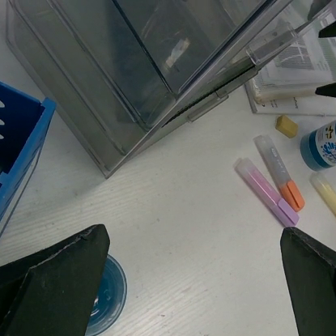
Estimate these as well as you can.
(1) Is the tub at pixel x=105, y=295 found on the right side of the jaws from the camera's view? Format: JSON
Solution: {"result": false}
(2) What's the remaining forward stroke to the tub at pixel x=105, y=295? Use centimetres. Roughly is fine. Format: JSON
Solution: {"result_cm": 1}
